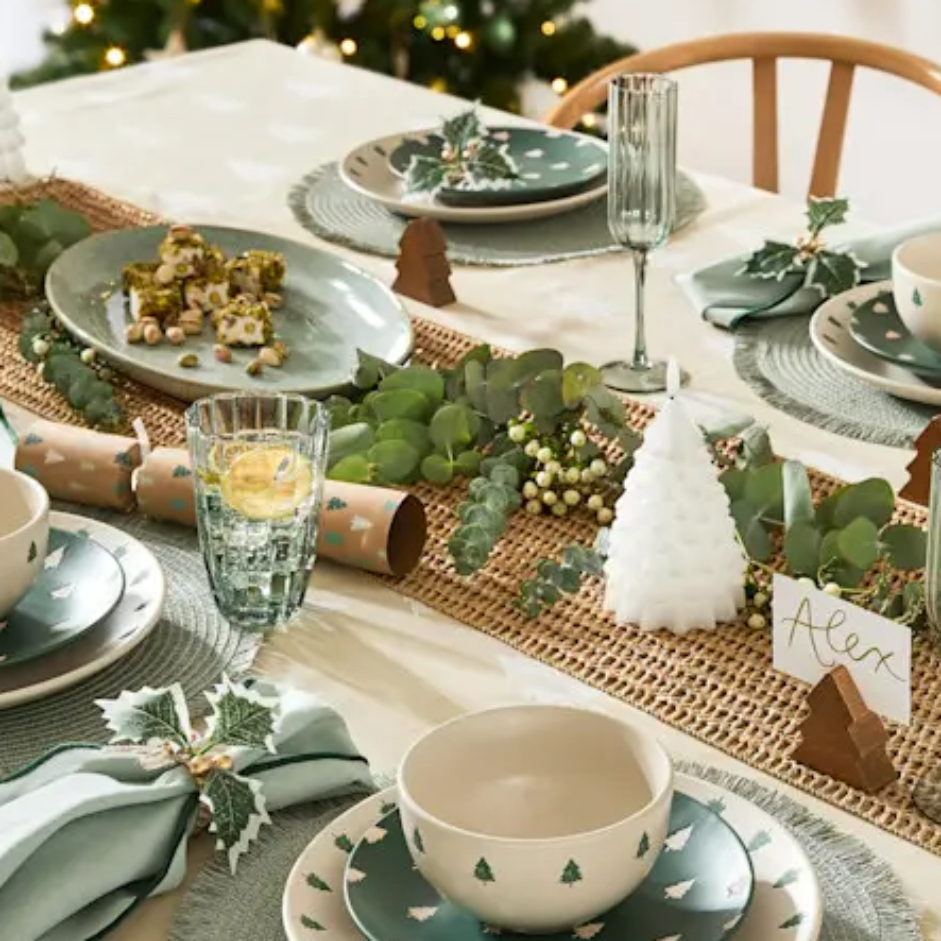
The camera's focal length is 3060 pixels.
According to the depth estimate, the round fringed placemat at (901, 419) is 211 cm from the camera.
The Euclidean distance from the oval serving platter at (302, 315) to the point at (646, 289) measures 27 cm.
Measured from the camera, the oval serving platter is 232 cm away.
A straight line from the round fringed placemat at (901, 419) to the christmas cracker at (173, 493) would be 51 cm long.
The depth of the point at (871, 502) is 190 cm.
